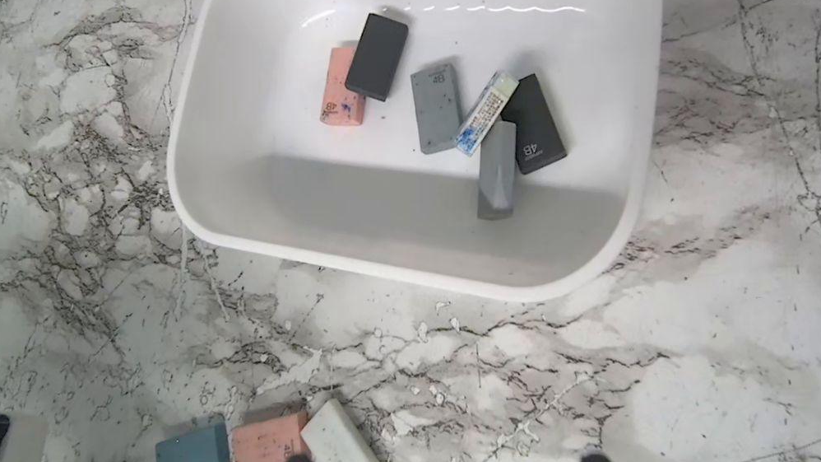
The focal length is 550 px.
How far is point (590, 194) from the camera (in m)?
0.282
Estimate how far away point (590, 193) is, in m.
0.283
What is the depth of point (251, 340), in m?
0.338
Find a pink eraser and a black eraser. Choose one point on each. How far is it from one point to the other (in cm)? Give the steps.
Pink eraser: at (340, 105), depth ≈ 33.4 cm
Black eraser: at (383, 37), depth ≈ 32.4 cm
Gap in the image plane ≈ 4.5 cm
Depth gap = 33.4 - 32.4 = 1.0 cm
Total distance = √(gap in the image plane² + depth gap²) = √(4.5² + 1.0²) = 4.6 cm
